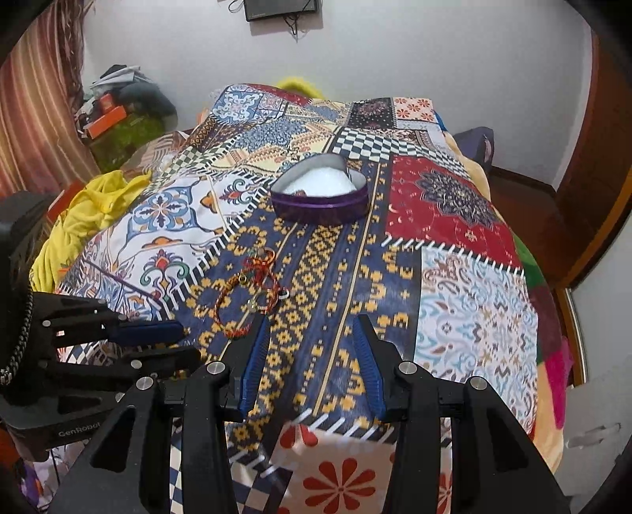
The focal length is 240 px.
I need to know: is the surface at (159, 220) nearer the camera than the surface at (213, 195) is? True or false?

true

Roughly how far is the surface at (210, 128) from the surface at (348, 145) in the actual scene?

They're about 420 millimetres apart.

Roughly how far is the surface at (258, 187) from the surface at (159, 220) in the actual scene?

Around 134 millimetres.

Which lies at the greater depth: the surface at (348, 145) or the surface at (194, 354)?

The surface at (348, 145) is further.

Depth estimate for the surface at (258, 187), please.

307 millimetres from the camera.

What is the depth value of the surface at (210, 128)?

The camera is 544 millimetres from the surface at (210, 128).

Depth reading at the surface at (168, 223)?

The camera is 250 millimetres from the surface at (168, 223).

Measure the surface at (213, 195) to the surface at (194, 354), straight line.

210 millimetres or so.

